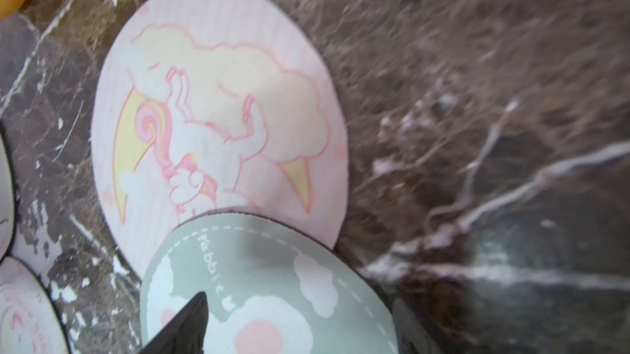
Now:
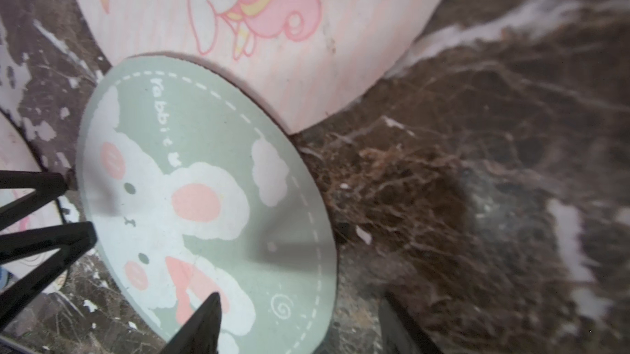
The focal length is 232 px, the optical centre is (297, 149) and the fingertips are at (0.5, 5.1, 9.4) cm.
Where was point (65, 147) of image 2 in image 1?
[83, 308]
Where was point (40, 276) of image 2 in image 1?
out of view
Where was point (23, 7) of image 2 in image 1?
[63, 205]
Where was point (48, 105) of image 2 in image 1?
[73, 274]
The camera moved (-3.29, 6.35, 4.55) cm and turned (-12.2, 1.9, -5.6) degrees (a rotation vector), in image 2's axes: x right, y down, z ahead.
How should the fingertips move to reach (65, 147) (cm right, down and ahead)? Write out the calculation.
Same point in image 1: (83, 308)
Lens distortion: small, but non-square pixels can throw off triangulation
Depth ≈ 15.8 cm
Right of the camera = (x - centre x) × depth / focal length = (65 - 297) × 15.8 / 232 = -15.8 cm
Down from the camera = (y - centre y) × depth / focal length = (147 - 149) × 15.8 / 232 = -0.1 cm
Offset = (right, down, depth) - fingertips = (-15.8, -0.1, 15.8) - (0.5, 5.1, 9.4) = (-16.3, -5.2, 6.4) cm
Would the fingertips close on that exact spot? no
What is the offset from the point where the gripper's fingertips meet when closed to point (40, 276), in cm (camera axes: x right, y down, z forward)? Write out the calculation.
Same point in image 1: out of view, so can't triangulate
Depth ≈ 11.8 cm
Right of the camera ≈ -13.1 cm
Down from the camera ≈ 6.1 cm
Offset = (right, down, depth) - fingertips = (-13.1, 6.1, 11.8) - (0.5, 5.1, 9.4) = (-13.6, 1.0, 2.4) cm
Would the fingertips close on that exact spot? no
